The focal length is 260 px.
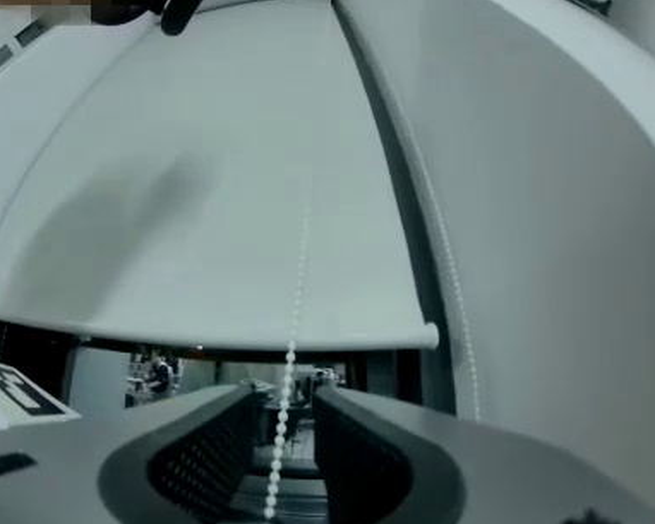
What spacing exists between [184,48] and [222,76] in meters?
0.29

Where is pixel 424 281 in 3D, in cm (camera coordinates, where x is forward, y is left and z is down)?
(27.7, -10.5, 2.1)

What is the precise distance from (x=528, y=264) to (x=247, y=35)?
0.80 m

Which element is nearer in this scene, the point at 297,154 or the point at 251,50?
the point at 297,154

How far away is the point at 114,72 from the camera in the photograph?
0.50 m

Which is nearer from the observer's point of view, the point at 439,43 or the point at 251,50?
the point at 439,43

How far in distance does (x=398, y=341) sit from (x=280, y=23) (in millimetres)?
863

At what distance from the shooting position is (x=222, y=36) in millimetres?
546

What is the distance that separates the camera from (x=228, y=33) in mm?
558

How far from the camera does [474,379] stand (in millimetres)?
204

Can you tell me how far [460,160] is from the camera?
0.22 m

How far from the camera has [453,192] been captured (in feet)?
0.79

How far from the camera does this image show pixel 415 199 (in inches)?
12.69

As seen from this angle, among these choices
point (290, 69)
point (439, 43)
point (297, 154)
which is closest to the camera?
point (439, 43)

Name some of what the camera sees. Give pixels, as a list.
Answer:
- blind (199, 197)
- chain (288, 386)

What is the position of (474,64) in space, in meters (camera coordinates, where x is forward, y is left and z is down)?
(0.166, -0.122, -0.155)

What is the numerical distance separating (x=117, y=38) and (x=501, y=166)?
3.706ft

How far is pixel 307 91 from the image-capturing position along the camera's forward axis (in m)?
0.39
